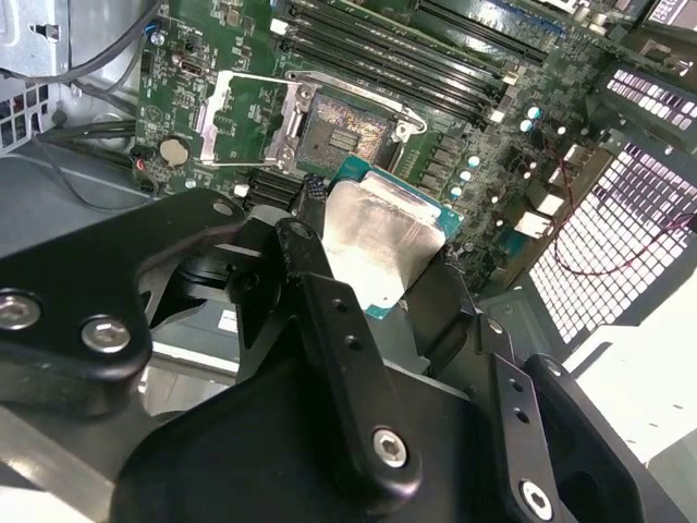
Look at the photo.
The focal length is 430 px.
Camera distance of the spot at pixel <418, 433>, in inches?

Roughly 3.0 inches

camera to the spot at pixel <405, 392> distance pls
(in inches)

Roughly 3.3 inches

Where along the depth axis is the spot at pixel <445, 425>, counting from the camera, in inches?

Roughly 3.2 inches

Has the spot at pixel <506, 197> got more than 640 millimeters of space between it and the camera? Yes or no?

No

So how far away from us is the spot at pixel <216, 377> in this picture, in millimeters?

Roughly 235 millimeters

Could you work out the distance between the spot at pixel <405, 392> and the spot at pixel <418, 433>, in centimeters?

Roughly 0.9 centimeters

